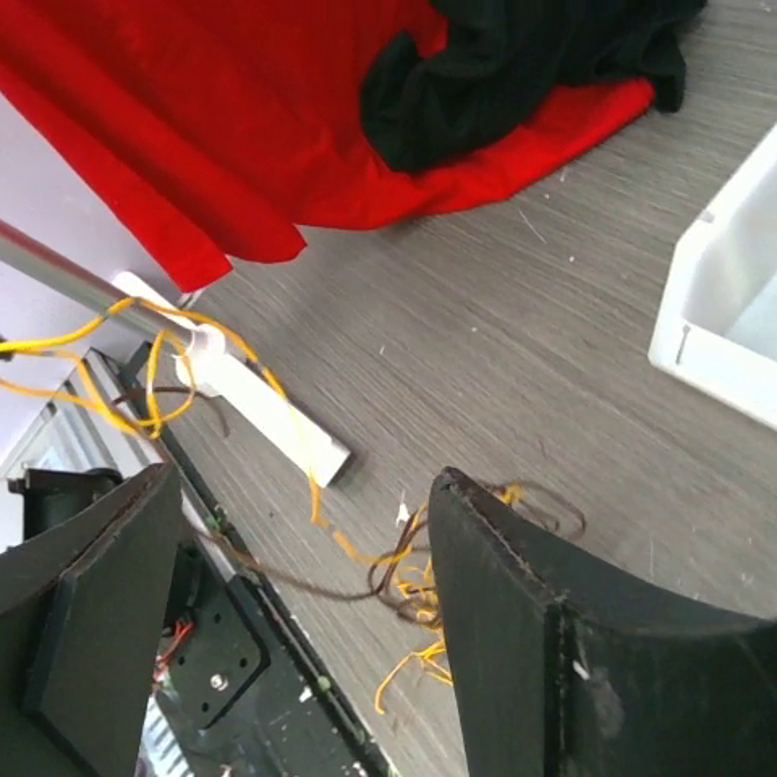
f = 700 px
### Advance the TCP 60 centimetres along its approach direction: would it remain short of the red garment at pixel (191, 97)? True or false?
False

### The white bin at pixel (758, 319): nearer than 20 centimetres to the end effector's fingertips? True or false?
False

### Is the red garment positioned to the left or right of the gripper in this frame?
left

